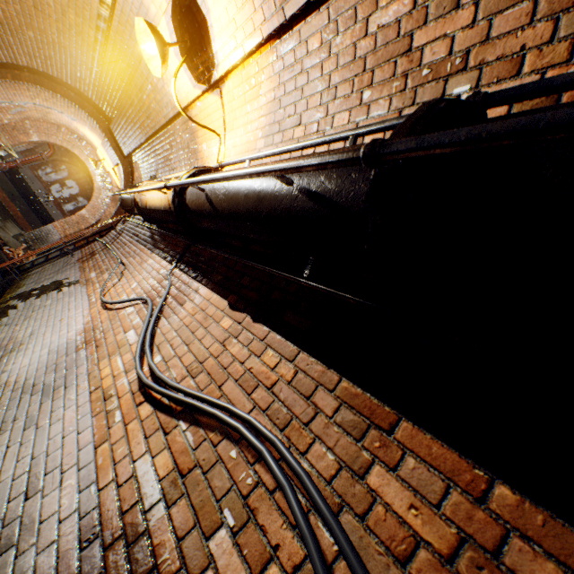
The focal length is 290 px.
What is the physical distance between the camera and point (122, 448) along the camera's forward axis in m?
1.61

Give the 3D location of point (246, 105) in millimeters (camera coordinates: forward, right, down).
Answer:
(2953, -420, -1869)

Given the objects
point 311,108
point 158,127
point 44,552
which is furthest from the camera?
point 158,127

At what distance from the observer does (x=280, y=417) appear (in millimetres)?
1376

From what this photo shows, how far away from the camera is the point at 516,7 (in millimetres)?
1177

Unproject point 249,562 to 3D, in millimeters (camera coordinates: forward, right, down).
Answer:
(990, -128, 951)

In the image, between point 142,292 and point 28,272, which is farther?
point 28,272

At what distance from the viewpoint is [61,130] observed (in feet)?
39.8

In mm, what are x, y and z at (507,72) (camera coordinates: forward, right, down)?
(1216, 933, -910)

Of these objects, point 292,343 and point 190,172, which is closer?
point 292,343

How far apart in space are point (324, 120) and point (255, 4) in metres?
1.08

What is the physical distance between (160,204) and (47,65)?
6.95m

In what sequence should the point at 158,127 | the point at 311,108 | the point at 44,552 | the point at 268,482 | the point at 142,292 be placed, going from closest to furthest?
the point at 268,482, the point at 44,552, the point at 311,108, the point at 142,292, the point at 158,127

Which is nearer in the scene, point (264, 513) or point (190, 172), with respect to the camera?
point (264, 513)

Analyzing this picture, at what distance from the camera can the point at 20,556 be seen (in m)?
1.29

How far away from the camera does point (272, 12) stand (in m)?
2.12

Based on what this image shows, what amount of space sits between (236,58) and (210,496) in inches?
132

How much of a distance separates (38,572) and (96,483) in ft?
1.11

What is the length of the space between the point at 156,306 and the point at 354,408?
2.47 metres

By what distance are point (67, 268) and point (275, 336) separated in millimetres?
6983

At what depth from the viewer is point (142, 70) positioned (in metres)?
4.41

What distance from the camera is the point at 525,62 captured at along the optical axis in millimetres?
1168

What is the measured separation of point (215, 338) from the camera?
82.7 inches
